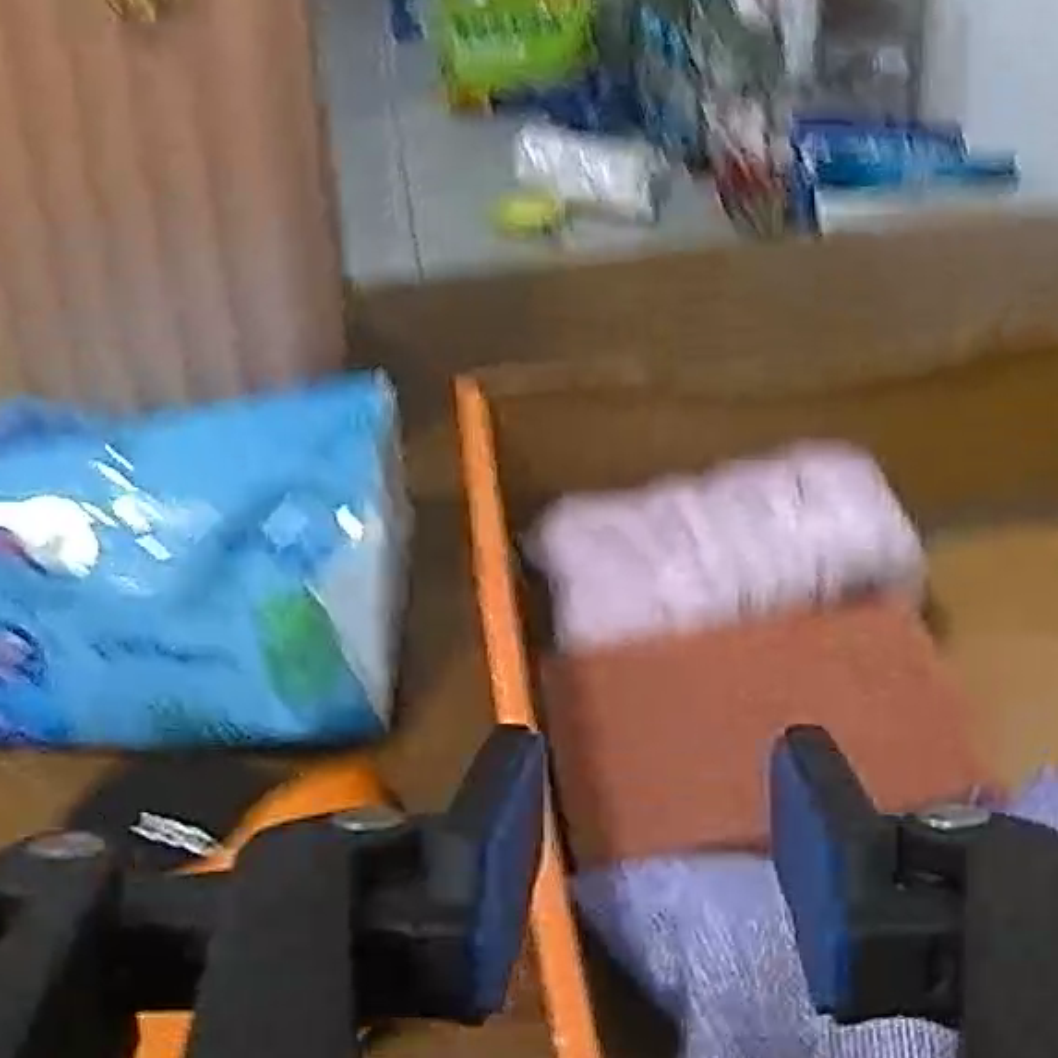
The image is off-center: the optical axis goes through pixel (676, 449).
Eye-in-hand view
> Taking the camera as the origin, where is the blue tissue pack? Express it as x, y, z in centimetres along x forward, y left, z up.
(32.7, 12.5, -3.5)
